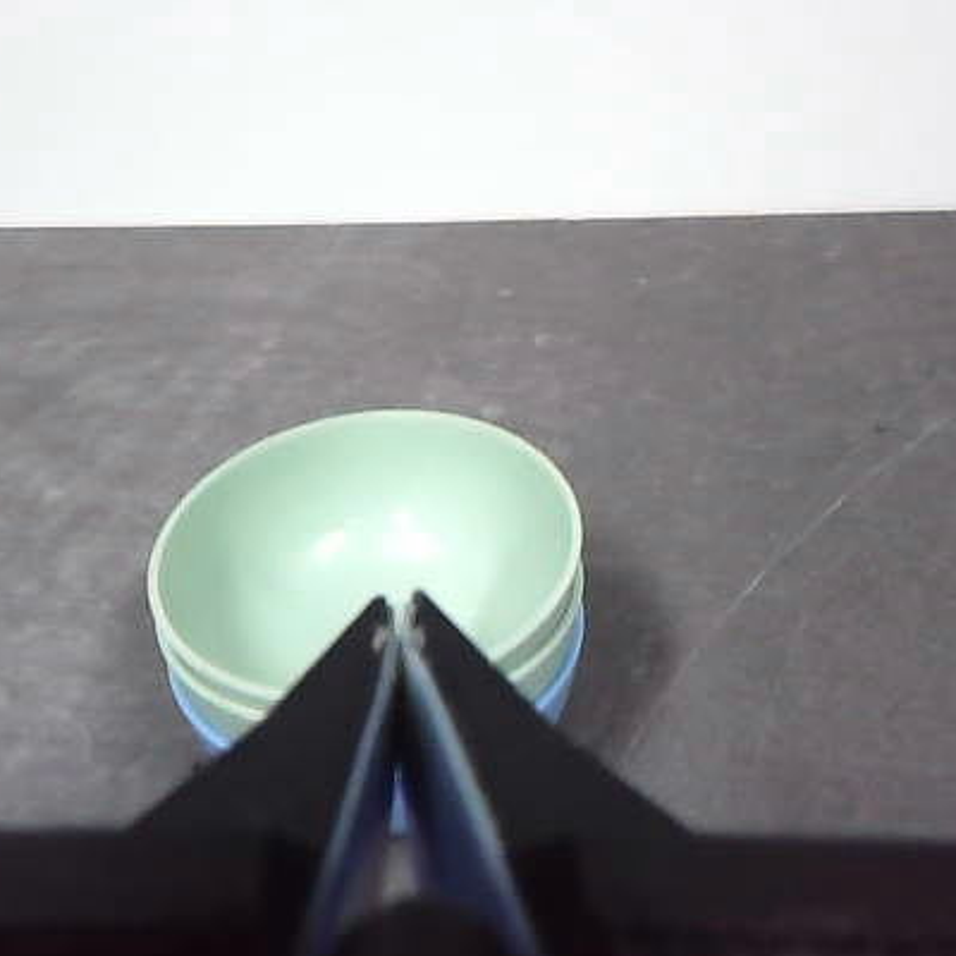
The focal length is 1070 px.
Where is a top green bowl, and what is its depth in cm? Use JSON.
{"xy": [362, 538], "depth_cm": 40.3}
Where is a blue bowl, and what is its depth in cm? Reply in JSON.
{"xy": [562, 677], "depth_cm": 32.0}
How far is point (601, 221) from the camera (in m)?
0.759
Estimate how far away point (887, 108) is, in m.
0.686
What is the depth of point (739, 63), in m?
0.692
